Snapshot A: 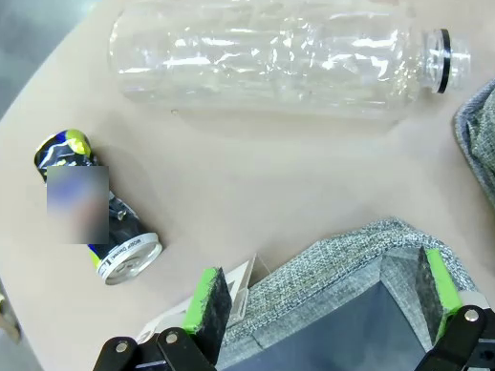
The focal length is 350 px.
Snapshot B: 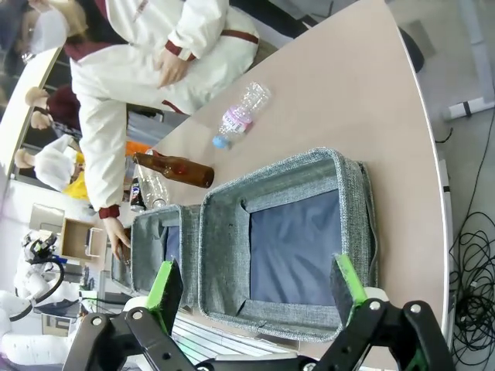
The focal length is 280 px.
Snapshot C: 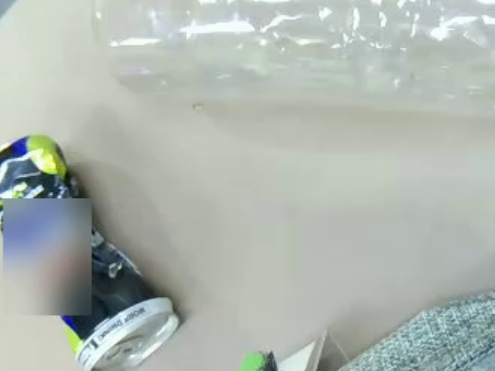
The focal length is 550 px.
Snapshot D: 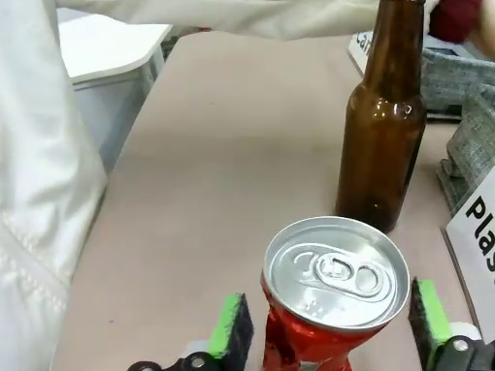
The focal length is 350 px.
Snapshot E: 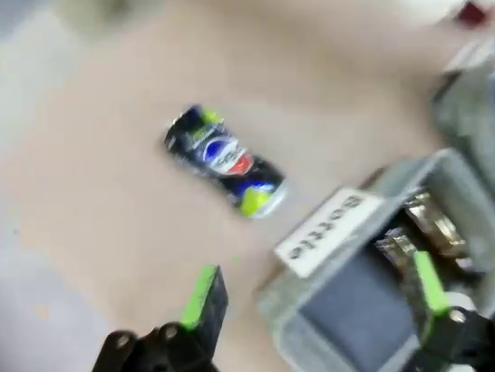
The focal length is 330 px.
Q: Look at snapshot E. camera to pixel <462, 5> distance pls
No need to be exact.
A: approx. 42 cm
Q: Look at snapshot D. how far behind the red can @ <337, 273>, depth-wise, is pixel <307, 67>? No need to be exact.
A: approx. 39 cm
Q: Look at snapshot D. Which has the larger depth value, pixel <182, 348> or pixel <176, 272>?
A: pixel <176, 272>
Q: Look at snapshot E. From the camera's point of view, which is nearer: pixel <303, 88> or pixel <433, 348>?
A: pixel <433, 348>
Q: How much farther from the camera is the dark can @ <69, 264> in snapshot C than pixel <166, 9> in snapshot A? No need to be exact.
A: 6 cm
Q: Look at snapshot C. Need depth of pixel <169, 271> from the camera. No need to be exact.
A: approx. 29 cm
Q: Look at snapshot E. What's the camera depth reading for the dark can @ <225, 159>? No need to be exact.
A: approx. 32 cm
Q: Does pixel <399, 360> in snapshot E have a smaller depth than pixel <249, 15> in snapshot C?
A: no
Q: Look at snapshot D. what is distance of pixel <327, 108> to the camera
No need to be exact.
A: approx. 42 cm
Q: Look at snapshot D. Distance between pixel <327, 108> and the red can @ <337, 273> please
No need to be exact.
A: approx. 33 cm
